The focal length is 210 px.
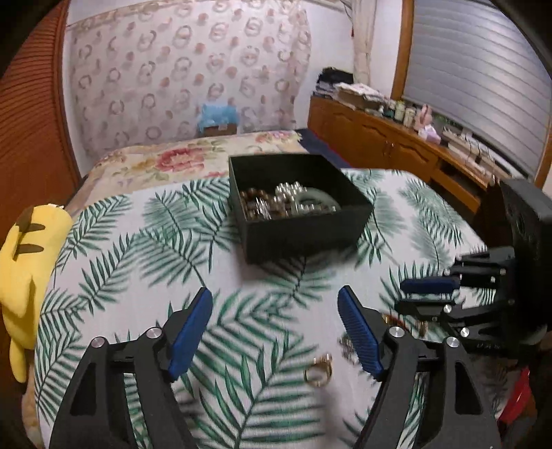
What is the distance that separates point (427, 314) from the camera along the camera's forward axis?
0.129 m

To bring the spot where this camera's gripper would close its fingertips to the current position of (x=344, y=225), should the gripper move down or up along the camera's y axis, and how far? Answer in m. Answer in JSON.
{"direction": "up", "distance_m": 0.044}

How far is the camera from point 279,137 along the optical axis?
4.242 ft

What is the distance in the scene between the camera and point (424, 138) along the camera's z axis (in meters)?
1.055

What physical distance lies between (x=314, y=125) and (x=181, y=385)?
2352mm

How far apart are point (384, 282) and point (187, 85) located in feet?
6.771

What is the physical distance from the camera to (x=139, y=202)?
258 mm

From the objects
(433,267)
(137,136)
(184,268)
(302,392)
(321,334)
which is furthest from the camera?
(137,136)

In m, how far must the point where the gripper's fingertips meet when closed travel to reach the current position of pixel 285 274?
0.068

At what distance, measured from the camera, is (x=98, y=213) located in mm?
237

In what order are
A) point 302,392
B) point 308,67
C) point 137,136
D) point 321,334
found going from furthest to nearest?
point 308,67
point 137,136
point 321,334
point 302,392

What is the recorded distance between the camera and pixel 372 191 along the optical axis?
329 millimetres

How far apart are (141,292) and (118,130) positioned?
6.799 ft

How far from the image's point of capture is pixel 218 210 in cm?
25.8

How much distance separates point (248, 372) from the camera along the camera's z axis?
0.427 ft

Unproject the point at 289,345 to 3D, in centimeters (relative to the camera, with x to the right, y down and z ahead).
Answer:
(1.1, 8.5, 14.9)

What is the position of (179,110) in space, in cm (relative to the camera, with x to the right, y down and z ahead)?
(-87.6, -114.5, 155.9)

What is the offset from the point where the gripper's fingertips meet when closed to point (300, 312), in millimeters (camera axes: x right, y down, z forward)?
(21, 30, 40)

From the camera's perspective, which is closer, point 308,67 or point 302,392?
point 302,392

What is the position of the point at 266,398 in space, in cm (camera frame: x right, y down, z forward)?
(-0.6, 11.4, 11.6)

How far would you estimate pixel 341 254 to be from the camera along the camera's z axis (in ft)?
0.725

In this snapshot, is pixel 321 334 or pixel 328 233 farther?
pixel 328 233

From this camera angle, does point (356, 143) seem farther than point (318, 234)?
Yes

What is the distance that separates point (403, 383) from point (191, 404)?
5.40 inches

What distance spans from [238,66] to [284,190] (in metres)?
1.958

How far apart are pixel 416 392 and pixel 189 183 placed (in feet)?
1.228

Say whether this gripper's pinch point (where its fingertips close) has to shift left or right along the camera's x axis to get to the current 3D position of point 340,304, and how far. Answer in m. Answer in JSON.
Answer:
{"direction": "right", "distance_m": 0.037}
